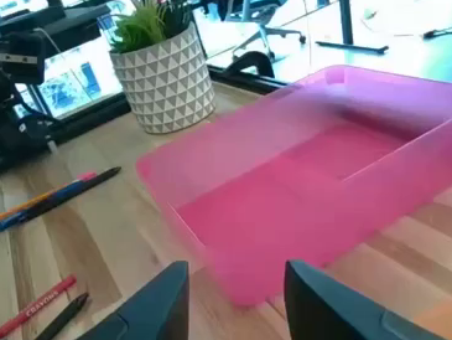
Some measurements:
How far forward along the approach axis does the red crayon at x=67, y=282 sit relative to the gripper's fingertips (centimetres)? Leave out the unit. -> 23.4
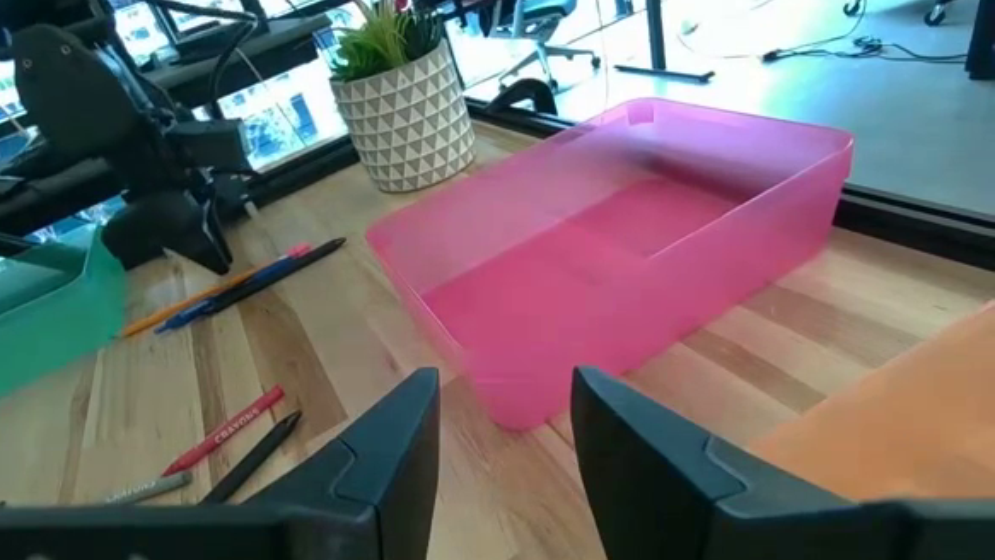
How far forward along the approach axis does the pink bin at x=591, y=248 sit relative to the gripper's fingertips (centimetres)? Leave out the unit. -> 30.8
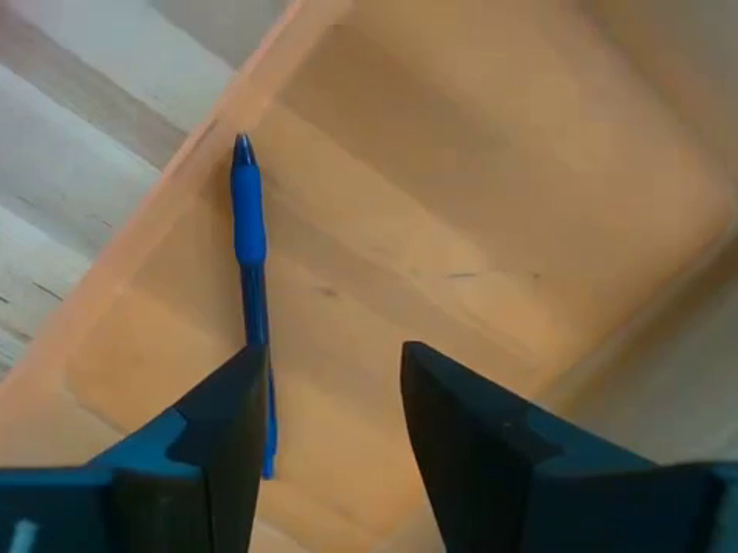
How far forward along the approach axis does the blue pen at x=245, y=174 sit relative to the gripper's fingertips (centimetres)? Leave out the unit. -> 7.8
